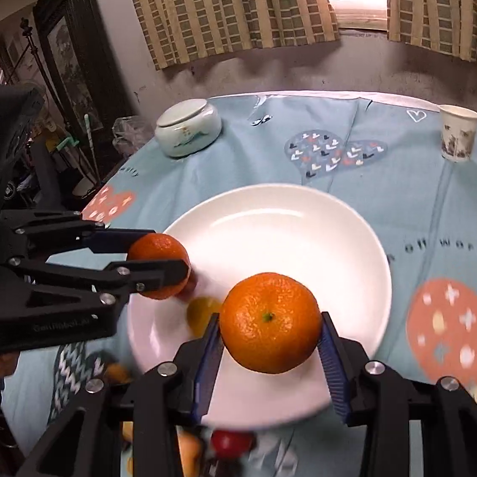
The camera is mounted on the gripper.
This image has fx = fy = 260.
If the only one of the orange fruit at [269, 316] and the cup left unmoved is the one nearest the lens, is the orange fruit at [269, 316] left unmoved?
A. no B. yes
B

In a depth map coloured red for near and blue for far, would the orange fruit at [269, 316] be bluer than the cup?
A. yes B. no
B

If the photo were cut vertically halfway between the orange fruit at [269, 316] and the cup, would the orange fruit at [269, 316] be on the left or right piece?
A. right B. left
B

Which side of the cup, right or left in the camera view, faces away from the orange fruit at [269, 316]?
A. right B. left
A

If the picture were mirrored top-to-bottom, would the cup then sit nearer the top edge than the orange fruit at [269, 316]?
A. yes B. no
B

